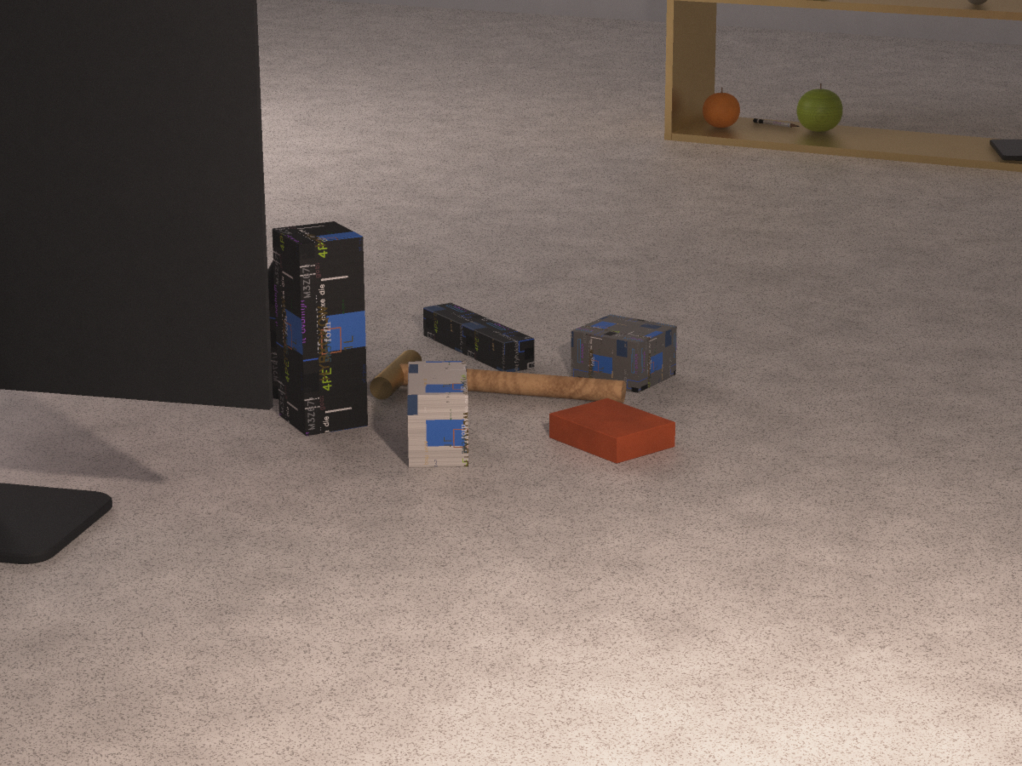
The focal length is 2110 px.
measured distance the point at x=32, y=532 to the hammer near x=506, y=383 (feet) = 2.0
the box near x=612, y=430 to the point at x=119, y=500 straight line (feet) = 1.7
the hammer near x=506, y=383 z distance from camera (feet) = 7.8
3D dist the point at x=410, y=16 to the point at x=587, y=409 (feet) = 10.9
